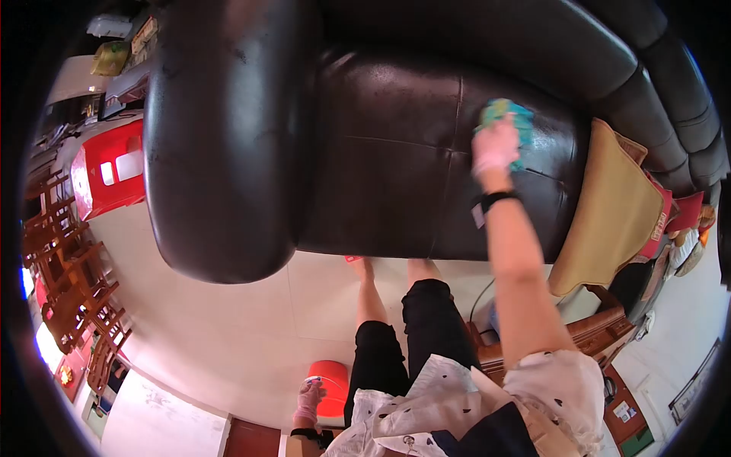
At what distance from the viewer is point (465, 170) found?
1.666 ft

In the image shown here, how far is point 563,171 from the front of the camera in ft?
1.659

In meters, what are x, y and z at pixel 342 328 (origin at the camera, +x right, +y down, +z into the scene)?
(-0.198, 0.512, 1.168)

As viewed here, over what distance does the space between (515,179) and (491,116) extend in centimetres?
17.1

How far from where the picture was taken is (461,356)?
0.435 m

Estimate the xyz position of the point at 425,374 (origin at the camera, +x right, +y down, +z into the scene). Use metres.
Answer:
(0.097, 0.300, 0.423)

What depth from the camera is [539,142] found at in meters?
0.463

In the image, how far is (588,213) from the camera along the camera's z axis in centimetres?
49.2

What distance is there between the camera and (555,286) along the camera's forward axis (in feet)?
2.033

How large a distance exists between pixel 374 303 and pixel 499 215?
1.879 feet

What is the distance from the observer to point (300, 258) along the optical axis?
977 mm

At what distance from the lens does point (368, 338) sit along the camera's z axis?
69.2cm

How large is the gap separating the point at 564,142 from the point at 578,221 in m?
0.237

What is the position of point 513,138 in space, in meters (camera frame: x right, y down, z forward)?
(0.286, -0.201, 0.416)

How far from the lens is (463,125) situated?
0.462 metres

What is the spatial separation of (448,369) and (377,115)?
55.3 centimetres
